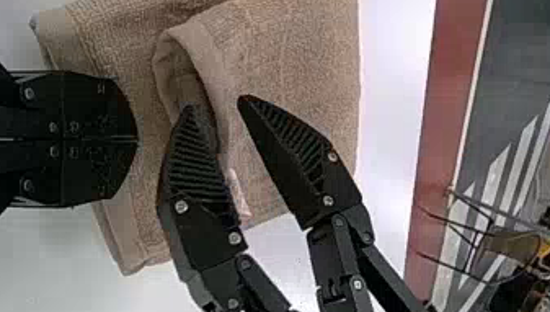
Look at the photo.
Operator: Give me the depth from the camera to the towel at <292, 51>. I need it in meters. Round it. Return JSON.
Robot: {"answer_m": 0.22}
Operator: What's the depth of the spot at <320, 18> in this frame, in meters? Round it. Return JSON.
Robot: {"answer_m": 0.23}
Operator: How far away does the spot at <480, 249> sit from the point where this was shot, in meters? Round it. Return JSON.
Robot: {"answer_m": 3.02}
